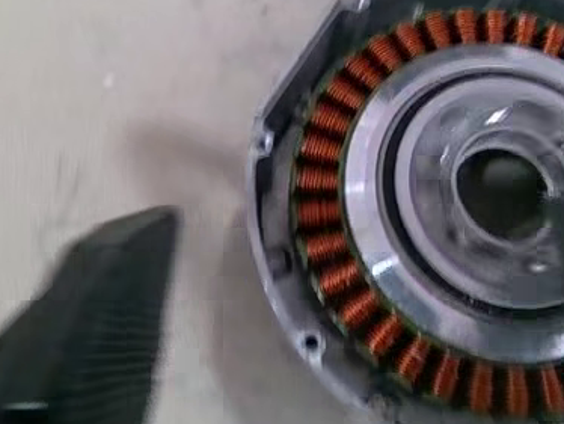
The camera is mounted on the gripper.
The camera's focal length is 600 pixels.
I want to know how far the spot at x=141, y=193 is from the camera. Answer in cm. A rough figure will do. Answer in JSON.
=> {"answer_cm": 12}
For this image, determine the depth of the motor housing near x=335, y=213. Answer in cm. A rough figure will do. Answer in JSON.
=> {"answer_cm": 10}
Would the spot at x=195, y=107 be more than 20 centimetres from the camera in this shot? Answer in JSON.
=> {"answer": false}
Where along the depth axis is the spot at x=291, y=409, counting from the camera (cm)? A rough figure will do. Answer in JSON.
=> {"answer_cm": 11}
